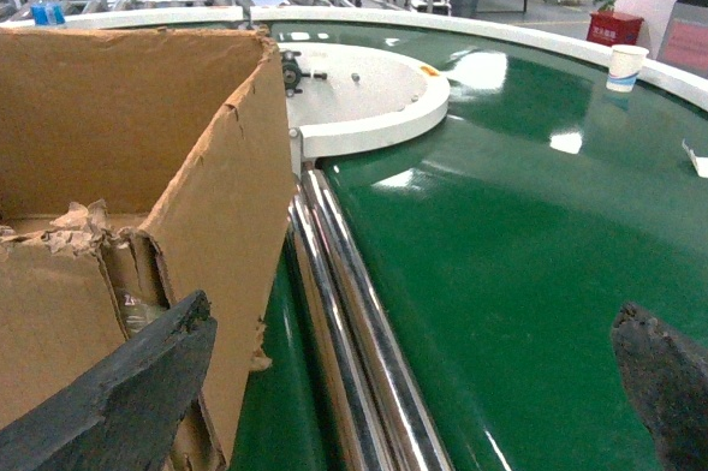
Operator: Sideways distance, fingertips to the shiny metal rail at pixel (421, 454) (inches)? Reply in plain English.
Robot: For the shiny metal rail at pixel (421, 454): 0.9 inches right.
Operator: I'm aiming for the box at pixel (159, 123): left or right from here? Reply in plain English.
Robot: Pretty sure it's left.
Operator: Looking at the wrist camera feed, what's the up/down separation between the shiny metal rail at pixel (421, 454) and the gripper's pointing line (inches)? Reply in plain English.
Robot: Jog 8.8 inches down.
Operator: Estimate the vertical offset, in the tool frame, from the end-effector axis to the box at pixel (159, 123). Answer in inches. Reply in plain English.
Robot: The gripper's vertical error to the box at pixel (159, 123), expressed in its own frame, is 3.8 inches down.
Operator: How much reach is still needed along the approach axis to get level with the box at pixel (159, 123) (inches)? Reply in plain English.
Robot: 14.1 inches ahead.
